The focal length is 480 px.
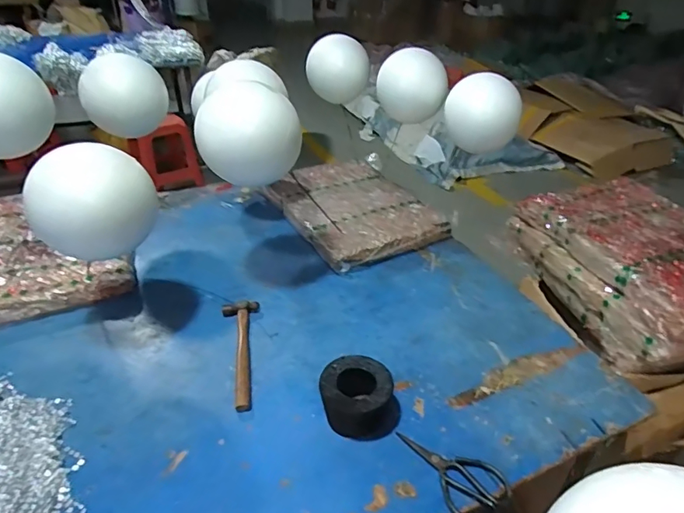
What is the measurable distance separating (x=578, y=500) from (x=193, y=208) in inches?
52.83

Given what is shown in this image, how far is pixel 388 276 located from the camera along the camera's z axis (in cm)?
116.6

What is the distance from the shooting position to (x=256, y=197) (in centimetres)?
157.3

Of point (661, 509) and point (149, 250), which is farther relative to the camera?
point (149, 250)

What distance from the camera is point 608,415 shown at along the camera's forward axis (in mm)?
792

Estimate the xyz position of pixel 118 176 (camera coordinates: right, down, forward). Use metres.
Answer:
(-0.395, -0.143, 0.882)

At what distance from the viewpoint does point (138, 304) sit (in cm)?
107.9

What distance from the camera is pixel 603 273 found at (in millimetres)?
1012

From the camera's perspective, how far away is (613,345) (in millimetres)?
972

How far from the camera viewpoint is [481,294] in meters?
1.11

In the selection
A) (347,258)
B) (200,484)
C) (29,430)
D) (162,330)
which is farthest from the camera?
(347,258)

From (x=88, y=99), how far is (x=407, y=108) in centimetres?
84.8

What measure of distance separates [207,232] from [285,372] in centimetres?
59.8

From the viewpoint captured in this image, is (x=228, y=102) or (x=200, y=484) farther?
(x=228, y=102)

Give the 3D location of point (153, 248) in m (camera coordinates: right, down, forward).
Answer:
(-0.476, -0.021, 1.254)

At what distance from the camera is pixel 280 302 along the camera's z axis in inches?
42.86

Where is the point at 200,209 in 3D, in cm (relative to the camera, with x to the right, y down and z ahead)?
(-42.5, -14.2, 148.0)

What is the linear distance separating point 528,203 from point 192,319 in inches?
34.32

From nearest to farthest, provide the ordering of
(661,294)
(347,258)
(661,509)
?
(661,509) → (661,294) → (347,258)

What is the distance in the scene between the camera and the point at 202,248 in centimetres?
129.0

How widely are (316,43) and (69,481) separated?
129.9cm

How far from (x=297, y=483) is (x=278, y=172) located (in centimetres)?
55.8

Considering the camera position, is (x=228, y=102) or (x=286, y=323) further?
(x=286, y=323)
